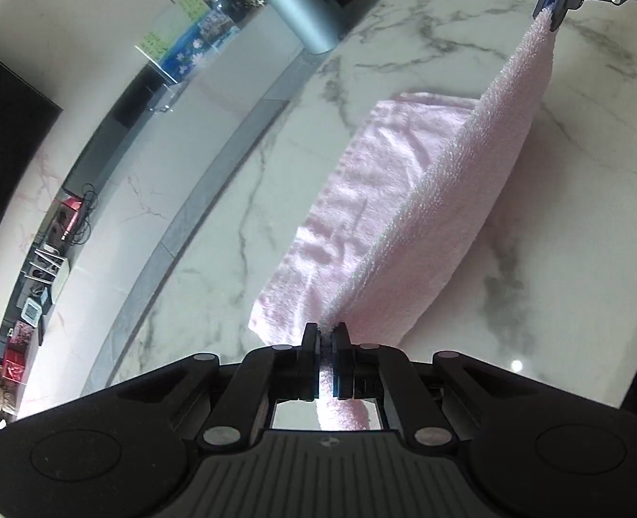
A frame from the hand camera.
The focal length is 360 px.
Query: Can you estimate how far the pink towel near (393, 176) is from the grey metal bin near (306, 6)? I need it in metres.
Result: I'd say 1.221 metres.
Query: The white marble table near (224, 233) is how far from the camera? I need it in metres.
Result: Maybe 0.507 metres.
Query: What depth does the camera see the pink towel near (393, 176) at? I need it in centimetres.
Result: It's about 37.6 centimetres away.
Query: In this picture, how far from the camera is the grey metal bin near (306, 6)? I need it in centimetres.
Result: The depth is 117.9 centimetres.
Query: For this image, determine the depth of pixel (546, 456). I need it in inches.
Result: The depth is 1.9 inches.
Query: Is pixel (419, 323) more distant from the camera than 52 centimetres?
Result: no
